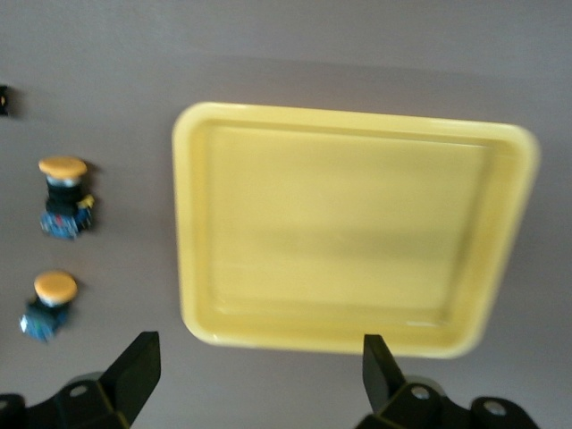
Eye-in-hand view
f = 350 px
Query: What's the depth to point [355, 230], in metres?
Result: 0.373 metres
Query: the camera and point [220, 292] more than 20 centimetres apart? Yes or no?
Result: yes
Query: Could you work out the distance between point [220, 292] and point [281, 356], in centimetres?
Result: 11.6 centimetres
